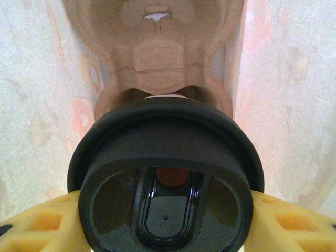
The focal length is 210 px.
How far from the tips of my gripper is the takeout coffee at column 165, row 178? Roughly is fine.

2 centimeters

